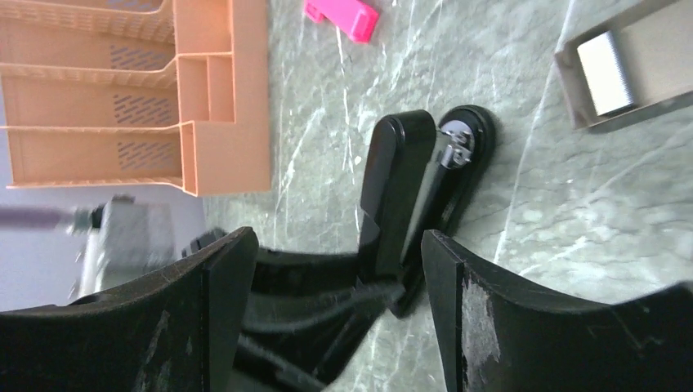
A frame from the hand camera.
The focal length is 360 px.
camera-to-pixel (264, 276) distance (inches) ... 8
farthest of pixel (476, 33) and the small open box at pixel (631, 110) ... pixel (476, 33)
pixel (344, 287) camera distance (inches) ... 9
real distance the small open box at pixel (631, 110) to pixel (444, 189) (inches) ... 4
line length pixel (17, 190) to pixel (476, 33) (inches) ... 28
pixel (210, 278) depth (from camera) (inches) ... 4
